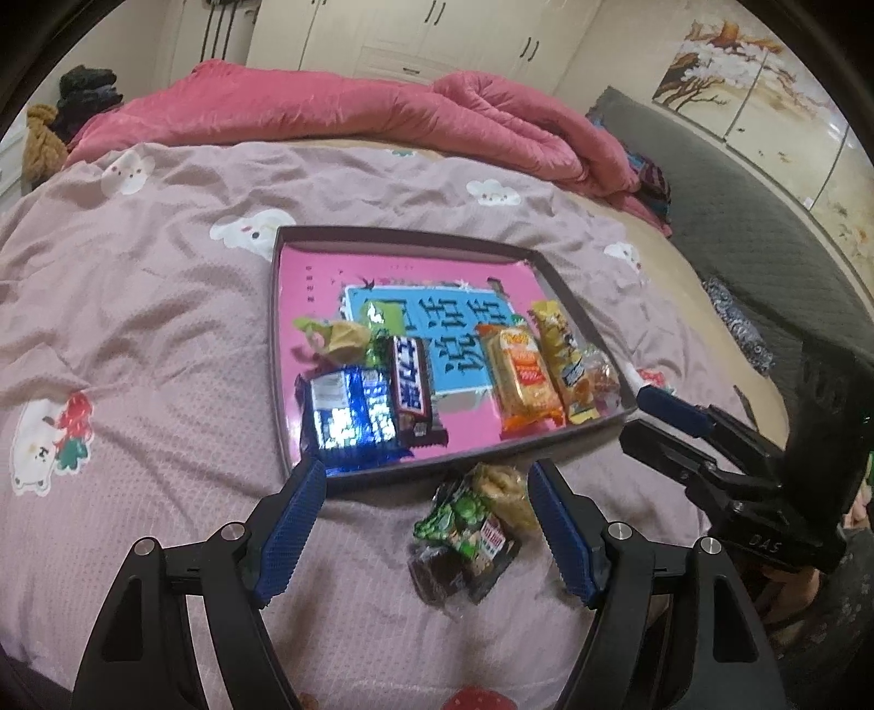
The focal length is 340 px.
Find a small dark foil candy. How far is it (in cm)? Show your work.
Pixel: (420, 427)
Endpoints: (405, 336), (425, 446)
Apparent span = √((425 − 405)² + (446 − 336)²) = 112 px
Physical span ≈ 7.5 cm
Distance from the camera = focal length × physical span / apparent span = 340 × 7.5 / 112 = 22.8 cm
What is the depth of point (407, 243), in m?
0.324
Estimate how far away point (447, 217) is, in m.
0.389
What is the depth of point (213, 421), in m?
0.173
